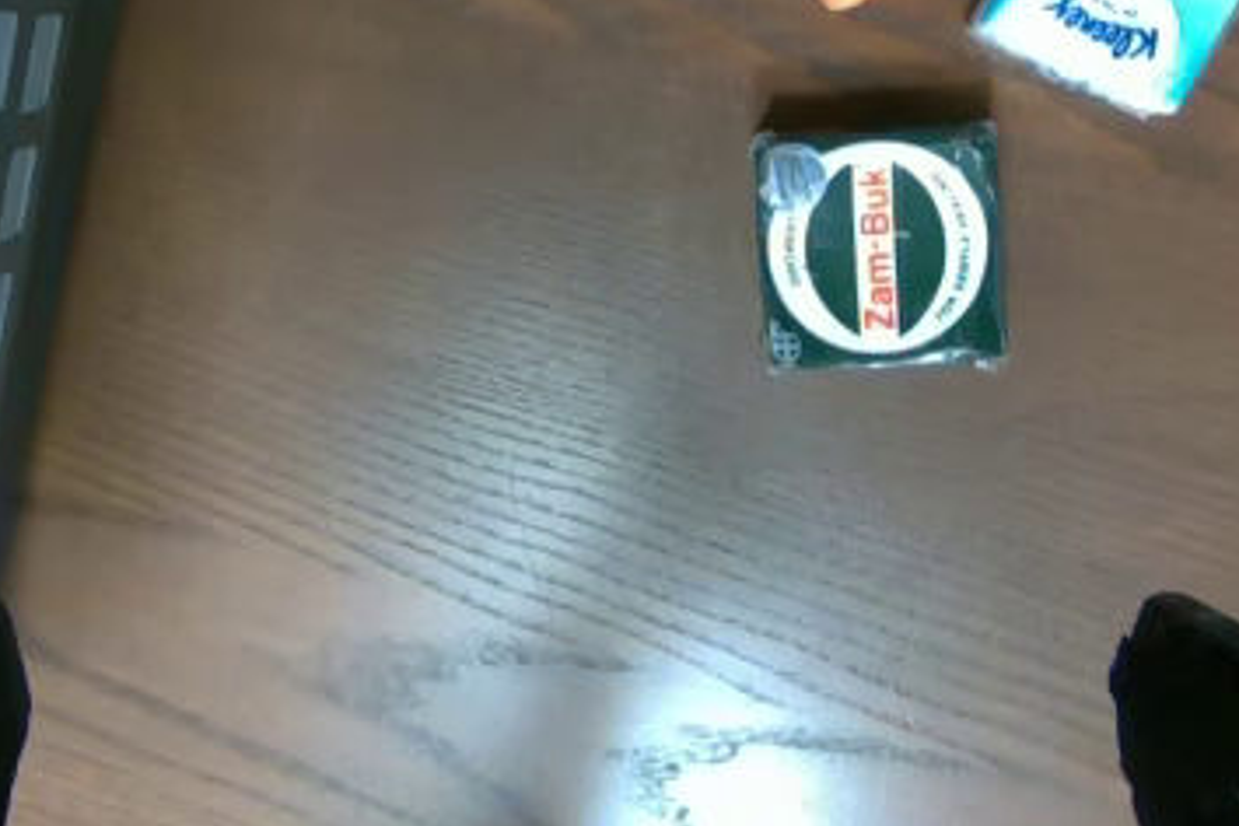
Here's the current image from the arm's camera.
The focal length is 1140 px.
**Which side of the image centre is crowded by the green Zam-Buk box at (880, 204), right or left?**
right

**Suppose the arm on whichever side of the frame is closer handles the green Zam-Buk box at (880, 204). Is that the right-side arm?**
yes

